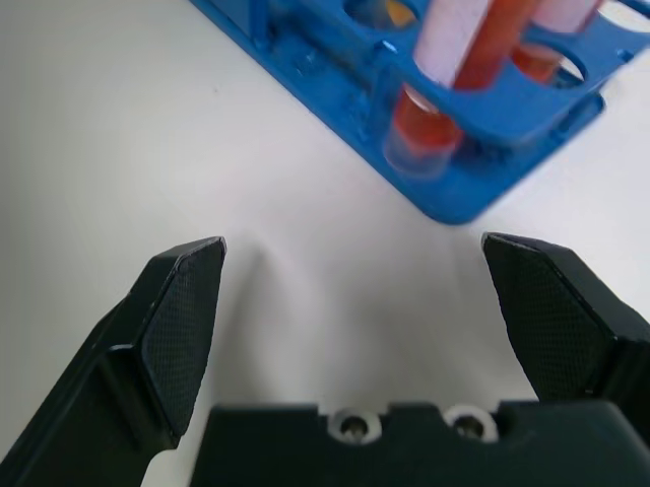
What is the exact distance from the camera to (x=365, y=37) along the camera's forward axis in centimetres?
12.5

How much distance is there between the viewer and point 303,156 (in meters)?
0.148

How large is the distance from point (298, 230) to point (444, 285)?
0.163ft

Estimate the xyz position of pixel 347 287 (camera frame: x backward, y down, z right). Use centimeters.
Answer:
(-12.4, 1.4, 0.8)

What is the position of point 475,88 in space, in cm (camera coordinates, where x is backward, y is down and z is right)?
(-11.8, -4.5, 4.6)

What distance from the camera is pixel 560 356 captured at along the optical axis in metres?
0.072

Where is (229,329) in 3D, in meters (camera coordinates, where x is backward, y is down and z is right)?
(-0.115, 0.025, -0.026)

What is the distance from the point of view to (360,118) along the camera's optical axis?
16.1 centimetres

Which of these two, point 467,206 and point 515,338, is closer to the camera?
point 515,338

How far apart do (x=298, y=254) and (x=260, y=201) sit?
0.023m

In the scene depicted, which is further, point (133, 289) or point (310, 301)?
point (310, 301)

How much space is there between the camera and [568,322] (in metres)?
0.070

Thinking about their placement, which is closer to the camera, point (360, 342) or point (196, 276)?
point (196, 276)

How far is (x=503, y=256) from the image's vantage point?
0.094 m

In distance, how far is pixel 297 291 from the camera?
0.401ft

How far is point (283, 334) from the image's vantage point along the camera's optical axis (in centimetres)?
11.6

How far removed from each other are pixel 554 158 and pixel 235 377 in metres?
0.147

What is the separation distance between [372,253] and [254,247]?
0.124 feet

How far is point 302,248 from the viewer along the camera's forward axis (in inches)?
5.08

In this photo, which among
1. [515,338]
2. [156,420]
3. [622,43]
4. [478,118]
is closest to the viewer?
[156,420]

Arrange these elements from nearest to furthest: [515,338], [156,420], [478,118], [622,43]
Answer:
[156,420] < [515,338] < [478,118] < [622,43]

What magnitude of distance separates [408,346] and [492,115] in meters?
0.071

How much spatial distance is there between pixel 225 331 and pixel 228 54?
0.122 m
